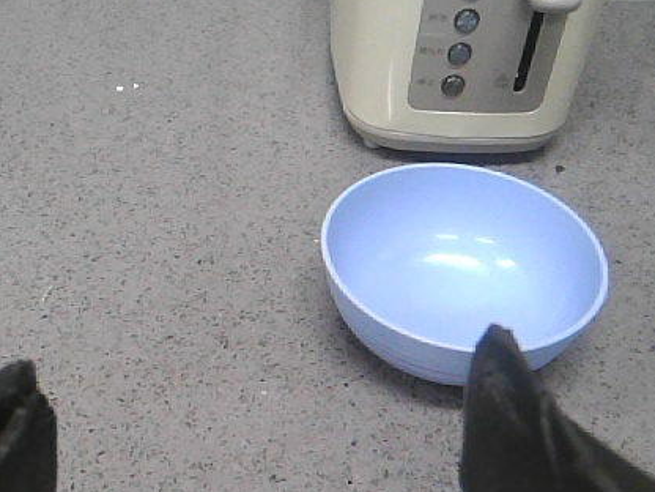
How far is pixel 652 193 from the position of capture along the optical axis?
1.683 ft

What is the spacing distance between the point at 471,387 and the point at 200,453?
25.1 cm

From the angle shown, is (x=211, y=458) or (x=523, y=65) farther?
(x=523, y=65)

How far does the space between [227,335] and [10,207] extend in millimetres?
172

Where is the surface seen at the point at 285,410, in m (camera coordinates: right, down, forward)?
(-0.020, 0.078, 0.366)

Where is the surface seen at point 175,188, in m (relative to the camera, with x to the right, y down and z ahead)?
(-0.097, -0.037, 0.488)

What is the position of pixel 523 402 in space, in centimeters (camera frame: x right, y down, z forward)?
(2.5, 2.0, 10.0)

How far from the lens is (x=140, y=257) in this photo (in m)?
0.437

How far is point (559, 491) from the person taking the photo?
9.0 cm

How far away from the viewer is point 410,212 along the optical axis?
431mm

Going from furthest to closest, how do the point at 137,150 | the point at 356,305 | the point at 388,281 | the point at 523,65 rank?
the point at 137,150
the point at 523,65
the point at 388,281
the point at 356,305

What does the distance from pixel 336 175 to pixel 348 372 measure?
0.536 ft

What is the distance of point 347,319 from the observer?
1.200 feet

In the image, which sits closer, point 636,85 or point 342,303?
point 342,303

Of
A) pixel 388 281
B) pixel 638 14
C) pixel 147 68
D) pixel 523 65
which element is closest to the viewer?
pixel 388 281

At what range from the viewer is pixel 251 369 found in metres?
0.383

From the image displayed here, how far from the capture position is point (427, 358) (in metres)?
0.339

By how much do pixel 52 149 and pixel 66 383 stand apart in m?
0.204

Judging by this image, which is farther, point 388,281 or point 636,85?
point 636,85

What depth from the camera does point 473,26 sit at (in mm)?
451

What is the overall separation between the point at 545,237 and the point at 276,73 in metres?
0.277

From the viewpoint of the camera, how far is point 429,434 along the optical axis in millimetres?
362

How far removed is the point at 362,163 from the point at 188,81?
16.3 centimetres
